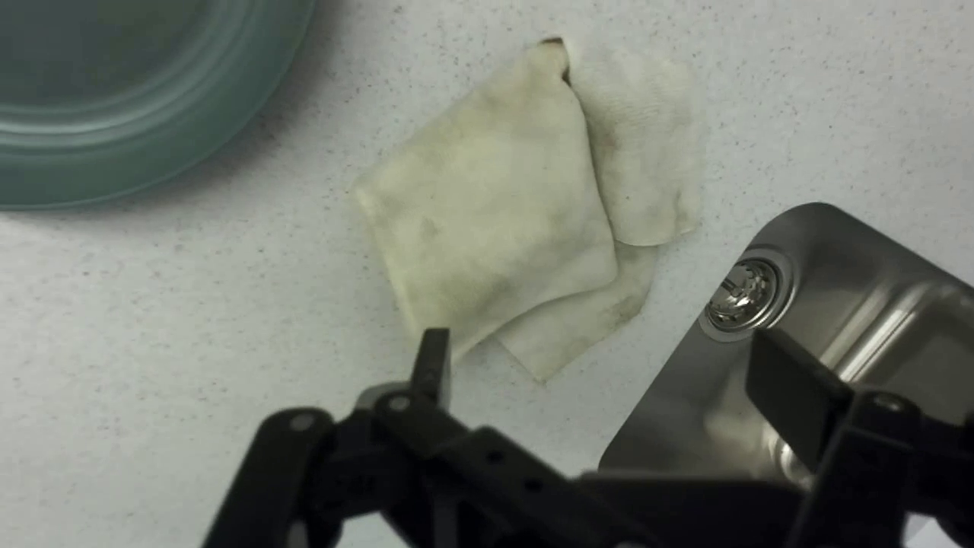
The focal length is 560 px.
Which way must the camera pan, left or right, for the plate at (140,78) to leave the frame without ever passing the middle? Format: JSON Answer: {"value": "right"}
Which way must the camera pan, left or right, for the plate at (140,78) to arrive at the middle of the frame? Format: JSON Answer: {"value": "left"}
